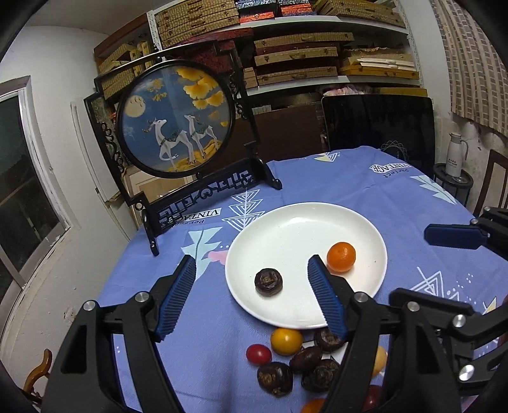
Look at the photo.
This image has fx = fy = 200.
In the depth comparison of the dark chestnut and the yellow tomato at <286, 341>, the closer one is the yellow tomato.
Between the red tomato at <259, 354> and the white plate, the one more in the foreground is the red tomato.
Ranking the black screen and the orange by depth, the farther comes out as the black screen.
